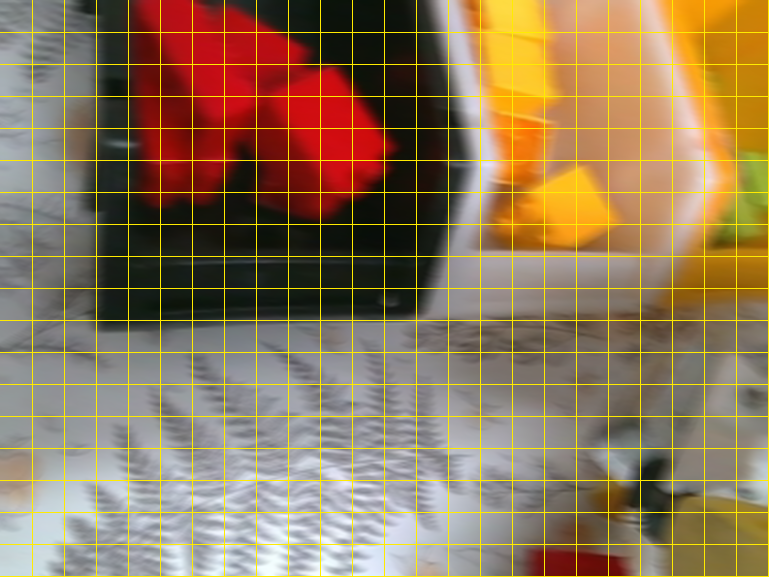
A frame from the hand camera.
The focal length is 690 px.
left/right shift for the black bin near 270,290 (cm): 1.6 to the left
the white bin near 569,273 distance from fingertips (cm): 21.8
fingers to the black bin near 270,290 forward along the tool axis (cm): 14.2
